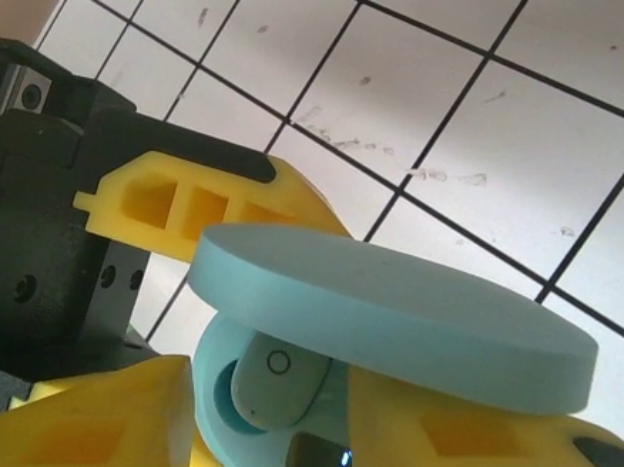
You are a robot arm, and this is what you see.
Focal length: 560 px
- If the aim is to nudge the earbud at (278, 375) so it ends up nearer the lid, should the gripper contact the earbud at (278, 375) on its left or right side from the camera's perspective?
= left
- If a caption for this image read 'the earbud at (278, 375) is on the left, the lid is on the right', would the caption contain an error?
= no
